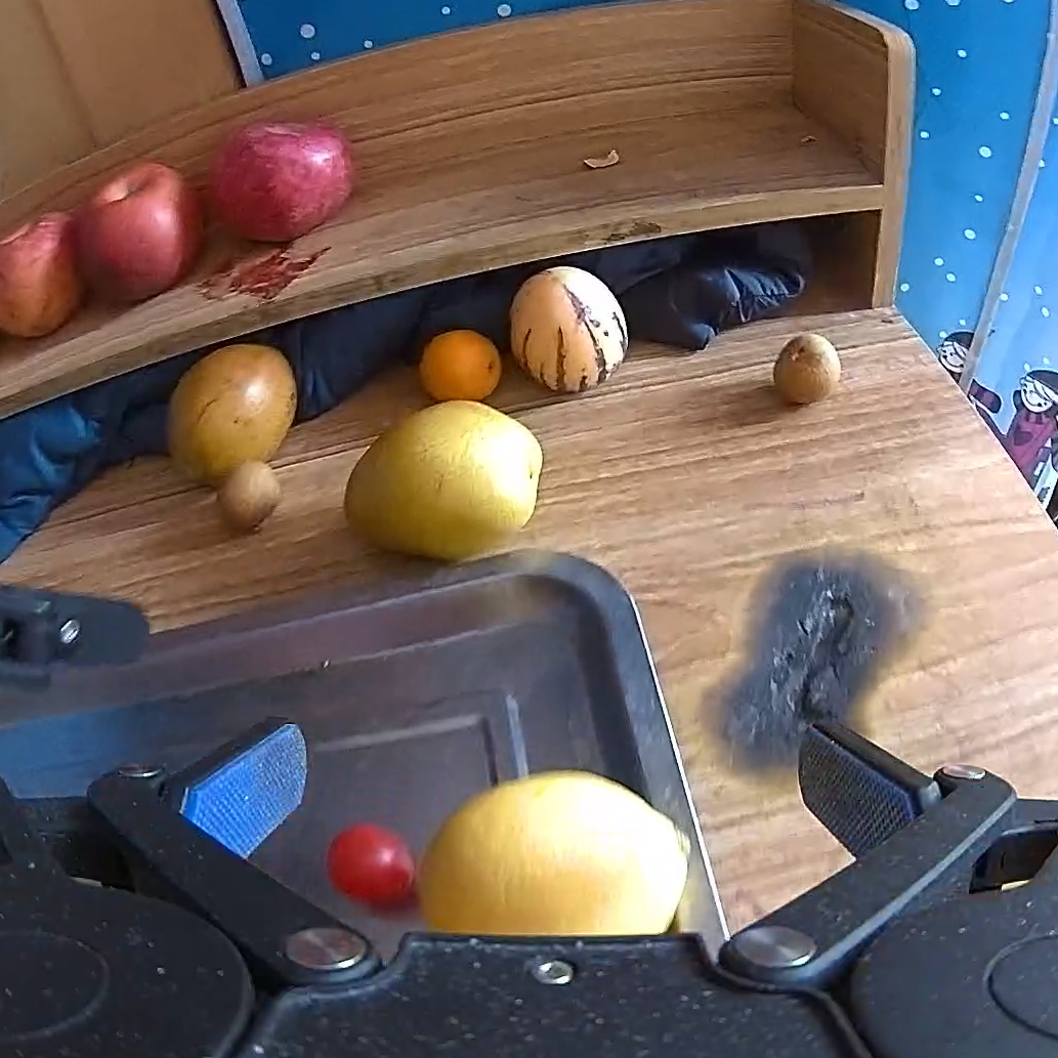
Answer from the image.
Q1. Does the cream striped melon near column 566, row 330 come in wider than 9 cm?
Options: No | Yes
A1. No

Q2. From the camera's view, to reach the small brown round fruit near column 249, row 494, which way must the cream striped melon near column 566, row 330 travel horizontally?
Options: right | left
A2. left

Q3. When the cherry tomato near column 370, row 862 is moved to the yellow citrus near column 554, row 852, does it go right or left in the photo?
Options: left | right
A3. right

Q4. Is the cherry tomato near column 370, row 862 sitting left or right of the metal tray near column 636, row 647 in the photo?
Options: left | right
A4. left

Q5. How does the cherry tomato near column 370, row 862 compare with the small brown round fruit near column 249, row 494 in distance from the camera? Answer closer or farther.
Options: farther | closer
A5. closer

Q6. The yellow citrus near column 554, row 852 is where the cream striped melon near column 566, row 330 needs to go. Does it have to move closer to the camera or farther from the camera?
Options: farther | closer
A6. closer

